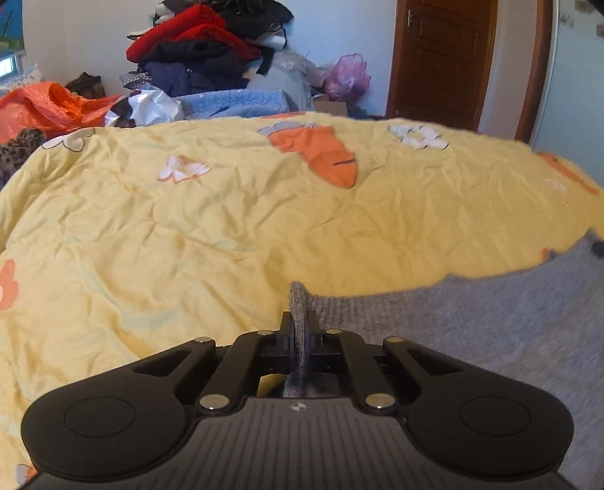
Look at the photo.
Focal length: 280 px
<question>Could you estimate how far the yellow quilt near 227,234 is from the camera (centimeters)?</question>
<answer>Depth: 21.5 centimeters.</answer>
<question>how far between the grey knit garment near 491,339 and the yellow quilt near 227,234
Give it in centimeters.</question>
<answer>Close to 20.4 centimeters.</answer>
<question>Is point 150,303 at a shallower depth than the grey knit garment near 491,339?</question>
<answer>No.</answer>
<question>Estimate the camera's range to point 432,275. Give it in centimeters.</question>
<answer>It's about 19.9 centimeters away.</answer>
<question>point 256,59 vs point 214,136, which is further away</question>
<answer>The more distant is point 256,59.</answer>
<question>Give the depth of point 219,233 relative to the camera. Give it in centimeters.</question>
<answer>Around 21.5 centimeters.</answer>
<question>Say the depth of point 211,77. Give it in centimeters.</question>
<answer>I'd estimate 109.3 centimeters.</answer>
